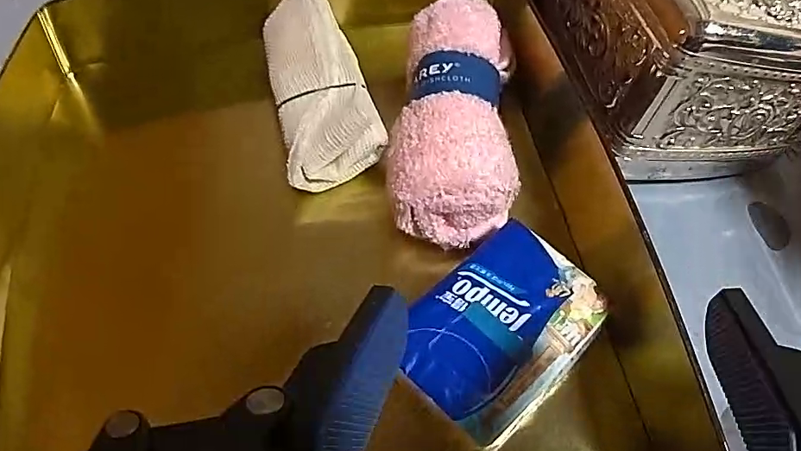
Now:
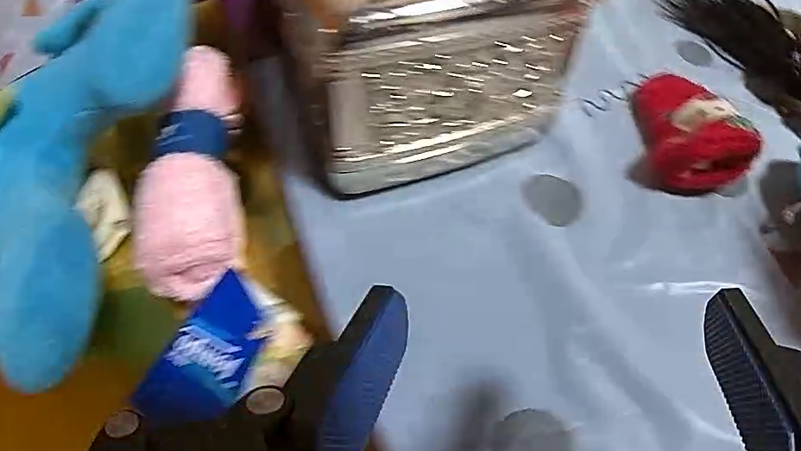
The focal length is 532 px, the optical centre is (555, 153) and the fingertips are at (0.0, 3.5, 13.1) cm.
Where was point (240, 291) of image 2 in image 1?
[537, 246]
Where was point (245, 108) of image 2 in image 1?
[511, 68]
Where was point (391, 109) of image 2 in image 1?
[695, 113]
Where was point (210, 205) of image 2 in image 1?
[496, 154]
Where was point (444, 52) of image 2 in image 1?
[758, 78]
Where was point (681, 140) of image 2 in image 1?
out of view
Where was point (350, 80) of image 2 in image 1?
[685, 79]
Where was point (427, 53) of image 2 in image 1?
[749, 75]
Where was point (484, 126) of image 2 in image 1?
[741, 148]
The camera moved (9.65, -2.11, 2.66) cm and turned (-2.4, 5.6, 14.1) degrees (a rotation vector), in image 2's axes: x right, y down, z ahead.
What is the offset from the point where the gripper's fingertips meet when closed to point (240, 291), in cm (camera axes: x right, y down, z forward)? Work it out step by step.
Match in image 1: (537, 246)
Lens distortion: too large to triangulate
Depth by eye ≈ 16.6 cm
Right of the camera ≈ -11.6 cm
Down from the camera ≈ 5.1 cm
From the fingertips = (right, down, depth) − fingertips = (-11.6, 5.1, 16.6) − (0.0, 3.5, 13.1) = (-11.6, 1.6, 3.5) cm
Would the fingertips close on that exact spot? no
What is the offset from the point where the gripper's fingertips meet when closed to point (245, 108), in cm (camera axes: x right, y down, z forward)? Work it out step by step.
Match in image 1: (511, 68)
Lens distortion: too large to triangulate
Depth by eye ≈ 23.0 cm
Right of the camera ≈ -15.3 cm
Down from the camera ≈ -2.2 cm
From the fingertips = (right, down, depth) − fingertips = (-15.3, -2.2, 23.0) − (0.0, 3.5, 13.1) = (-15.3, -5.7, 9.9) cm
Would the fingertips close on that exact spot? no
